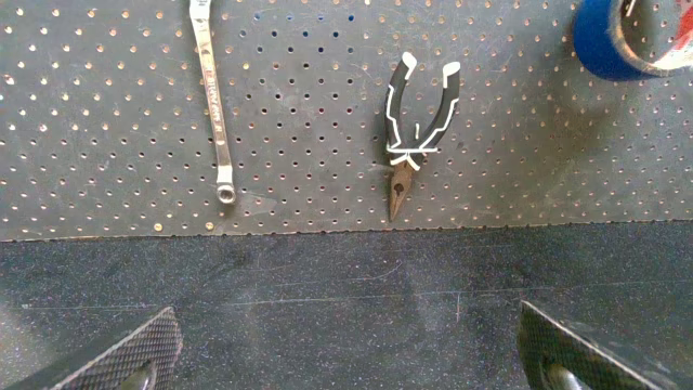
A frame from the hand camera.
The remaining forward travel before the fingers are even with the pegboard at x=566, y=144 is 28.5 cm.
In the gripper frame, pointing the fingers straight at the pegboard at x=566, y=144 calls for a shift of 21.4 cm to the right and 3.8 cm down.
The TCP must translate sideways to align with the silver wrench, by 12.5 cm to the left.
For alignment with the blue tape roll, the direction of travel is right.
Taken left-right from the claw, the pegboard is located 21.4 cm to the right.
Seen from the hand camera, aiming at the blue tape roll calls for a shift up.
